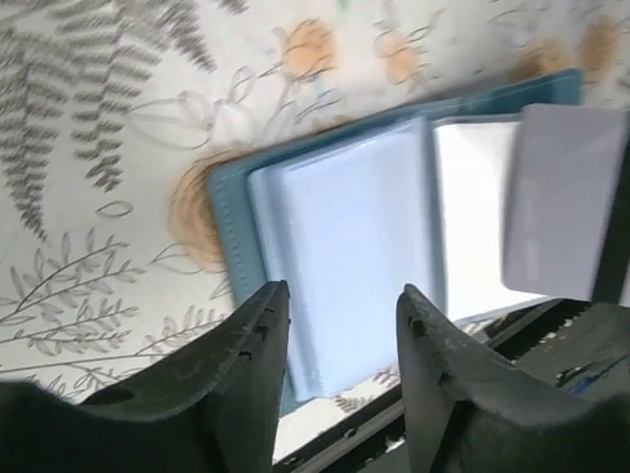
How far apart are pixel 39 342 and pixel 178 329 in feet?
0.14

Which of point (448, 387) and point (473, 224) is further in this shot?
point (473, 224)

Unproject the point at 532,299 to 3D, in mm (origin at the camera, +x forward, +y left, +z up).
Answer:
(242, -97, -28)

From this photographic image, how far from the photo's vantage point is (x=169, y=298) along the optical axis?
18.3cm

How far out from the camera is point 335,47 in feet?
0.59

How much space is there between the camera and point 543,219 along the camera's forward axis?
20.8 centimetres

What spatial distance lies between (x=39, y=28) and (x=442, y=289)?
0.550 feet

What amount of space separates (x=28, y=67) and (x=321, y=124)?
8.8 cm

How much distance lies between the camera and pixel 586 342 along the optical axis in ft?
1.08

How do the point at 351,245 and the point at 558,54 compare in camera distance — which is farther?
the point at 558,54

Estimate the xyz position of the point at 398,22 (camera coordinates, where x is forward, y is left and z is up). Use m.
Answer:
(0.190, -0.029, 0.075)

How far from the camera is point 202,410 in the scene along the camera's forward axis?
6.9cm

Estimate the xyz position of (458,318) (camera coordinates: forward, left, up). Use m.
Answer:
(0.240, -0.063, -0.036)

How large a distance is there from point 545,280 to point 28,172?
184 mm

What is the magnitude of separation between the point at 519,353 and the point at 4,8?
0.28 meters

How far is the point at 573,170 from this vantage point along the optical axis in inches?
7.70

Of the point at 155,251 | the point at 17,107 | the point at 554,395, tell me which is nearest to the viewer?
the point at 554,395

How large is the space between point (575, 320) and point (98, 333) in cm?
26.0

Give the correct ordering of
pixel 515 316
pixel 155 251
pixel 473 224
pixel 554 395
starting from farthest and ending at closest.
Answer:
pixel 515 316 → pixel 473 224 → pixel 155 251 → pixel 554 395

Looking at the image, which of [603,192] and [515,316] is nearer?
[603,192]

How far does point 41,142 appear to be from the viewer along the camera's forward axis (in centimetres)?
14.9

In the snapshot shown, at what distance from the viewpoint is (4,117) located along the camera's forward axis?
0.14m

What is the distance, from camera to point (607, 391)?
0.36m
